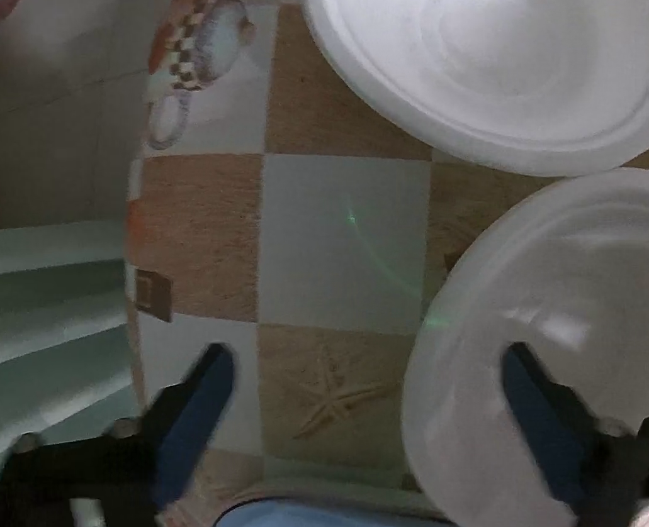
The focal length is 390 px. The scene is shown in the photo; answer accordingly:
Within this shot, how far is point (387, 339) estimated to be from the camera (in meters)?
0.148

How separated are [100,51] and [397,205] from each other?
1.139 metres

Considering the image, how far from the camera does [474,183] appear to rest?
134 millimetres

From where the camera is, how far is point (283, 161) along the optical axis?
14.8cm

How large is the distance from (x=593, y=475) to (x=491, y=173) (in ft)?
0.359

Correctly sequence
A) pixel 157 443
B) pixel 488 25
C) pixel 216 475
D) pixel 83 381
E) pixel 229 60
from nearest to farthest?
pixel 157 443 → pixel 488 25 → pixel 229 60 → pixel 216 475 → pixel 83 381

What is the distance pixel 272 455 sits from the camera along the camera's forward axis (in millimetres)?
164

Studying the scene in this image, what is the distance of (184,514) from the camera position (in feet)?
0.600

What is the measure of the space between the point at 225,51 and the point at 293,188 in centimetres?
7.1

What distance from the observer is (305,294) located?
0.152 meters

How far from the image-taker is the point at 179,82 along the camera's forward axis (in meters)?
0.155

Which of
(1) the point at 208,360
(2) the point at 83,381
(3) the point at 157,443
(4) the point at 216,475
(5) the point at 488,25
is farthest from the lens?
(2) the point at 83,381

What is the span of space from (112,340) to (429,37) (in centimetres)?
73.9

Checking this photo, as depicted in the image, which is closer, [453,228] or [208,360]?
[208,360]

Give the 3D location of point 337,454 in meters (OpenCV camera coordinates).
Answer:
(0.004, 0.085, 0.157)

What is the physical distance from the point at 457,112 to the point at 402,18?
1.85 inches

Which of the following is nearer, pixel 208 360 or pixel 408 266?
pixel 208 360

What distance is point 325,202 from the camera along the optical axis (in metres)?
0.147

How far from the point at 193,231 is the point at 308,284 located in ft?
0.182

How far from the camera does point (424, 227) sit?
140mm

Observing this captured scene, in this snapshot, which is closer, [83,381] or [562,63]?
[562,63]

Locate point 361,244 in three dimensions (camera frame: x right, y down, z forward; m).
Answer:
(0.014, -0.007, 0.146)

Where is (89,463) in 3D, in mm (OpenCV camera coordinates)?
(-52, 43, 64)
